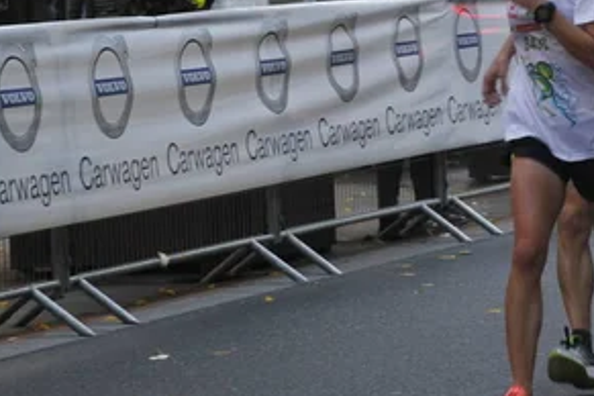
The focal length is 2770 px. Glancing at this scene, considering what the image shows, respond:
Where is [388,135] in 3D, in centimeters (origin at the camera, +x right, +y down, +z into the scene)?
(47, -32, 1420)

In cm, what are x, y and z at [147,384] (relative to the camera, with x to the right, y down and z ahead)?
(-55, 69, 1030)

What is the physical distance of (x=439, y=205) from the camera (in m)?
15.1

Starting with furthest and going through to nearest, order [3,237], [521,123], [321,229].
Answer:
1. [321,229]
2. [3,237]
3. [521,123]

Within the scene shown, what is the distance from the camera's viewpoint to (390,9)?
14111 mm

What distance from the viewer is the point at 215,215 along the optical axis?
13.3 m

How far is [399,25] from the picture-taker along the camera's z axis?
14.2 meters

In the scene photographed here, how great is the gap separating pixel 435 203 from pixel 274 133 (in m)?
2.06

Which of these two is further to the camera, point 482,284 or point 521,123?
point 482,284

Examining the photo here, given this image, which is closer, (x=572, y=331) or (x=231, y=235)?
(x=572, y=331)

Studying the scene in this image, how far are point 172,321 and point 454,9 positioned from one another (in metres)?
3.35

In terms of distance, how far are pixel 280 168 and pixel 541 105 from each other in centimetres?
443

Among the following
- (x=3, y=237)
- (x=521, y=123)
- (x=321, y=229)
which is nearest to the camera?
(x=521, y=123)

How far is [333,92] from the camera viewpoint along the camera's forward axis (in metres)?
13.7

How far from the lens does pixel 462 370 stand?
33.6 ft

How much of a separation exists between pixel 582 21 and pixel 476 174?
7.39m

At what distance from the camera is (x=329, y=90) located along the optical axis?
13647 mm

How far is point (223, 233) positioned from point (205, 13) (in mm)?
1196

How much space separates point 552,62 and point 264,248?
15.4ft

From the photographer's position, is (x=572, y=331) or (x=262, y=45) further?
(x=262, y=45)

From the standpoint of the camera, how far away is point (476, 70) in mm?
15061

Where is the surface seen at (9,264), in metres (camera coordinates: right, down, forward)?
(-1.25, 0.29, 12.10)

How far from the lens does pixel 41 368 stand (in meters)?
10.9
